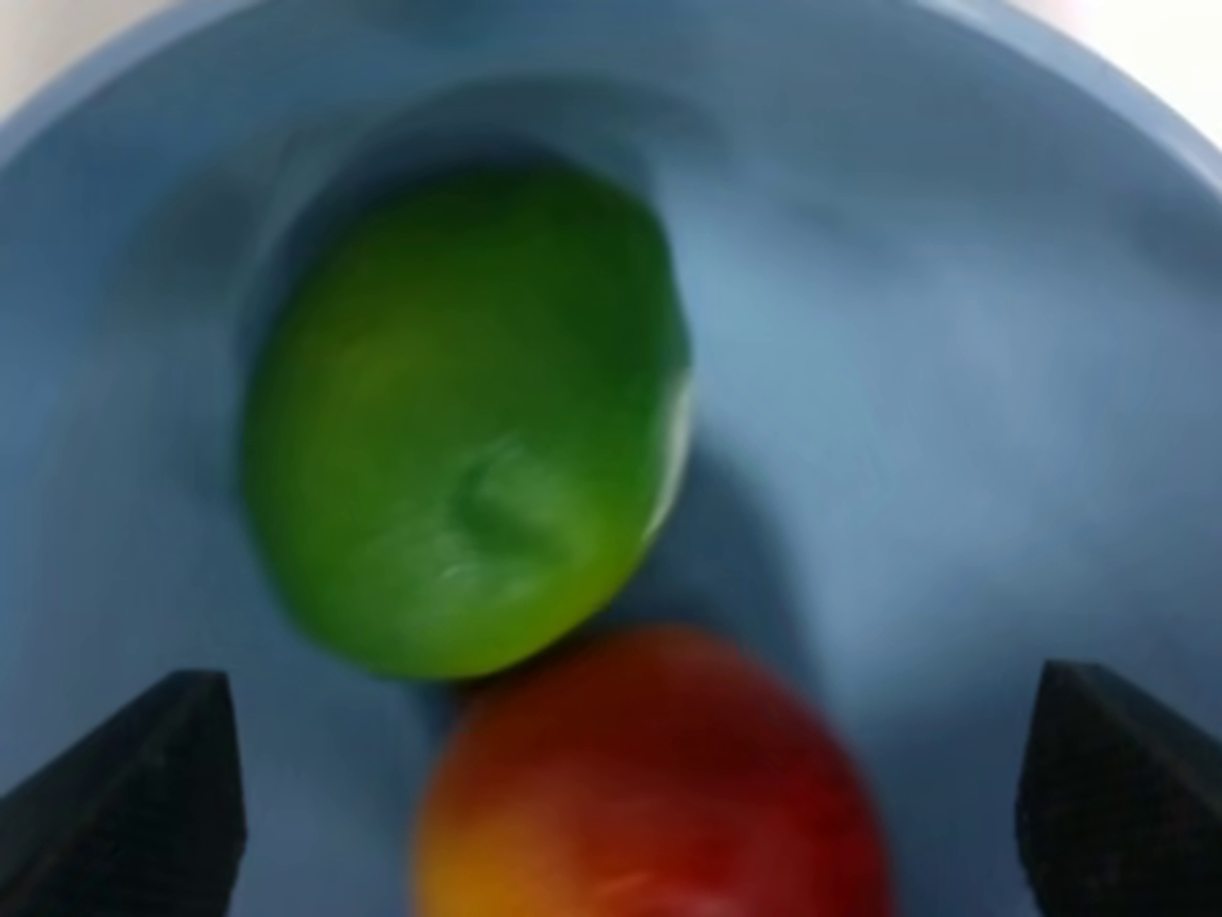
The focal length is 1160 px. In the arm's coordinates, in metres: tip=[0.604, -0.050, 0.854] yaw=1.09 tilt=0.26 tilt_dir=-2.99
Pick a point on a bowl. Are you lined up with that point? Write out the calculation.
Bowl: at (995, 384)
Going straight down, the gripper lands at: (691, 520)
Offset right in the image ~ 0.049 m
Offset up in the image ~ 0.029 m
Image right, in the arm's axes = (cos(yaw), sin(yaw)) = (cos(1.09), sin(1.09)) = (0.462, 0.887)
Image up, in the arm's axes = (-sin(yaw), cos(yaw)) = (-0.887, 0.462)
Move = offset right * image right + offset up * image up = 0.049 * (0.462, 0.887) + 0.029 * (-0.887, 0.462) = (-0.003, 0.057) m
New position = tip + move = (0.604, -0.050) + (-0.003, 0.057) = (0.601, 0.007) m
Length of the move = sqrt((-0.003)**2 + 0.057**2) = 0.057 m
Lined up (within 0.02 m)? 0.057 >= 0.02, so no
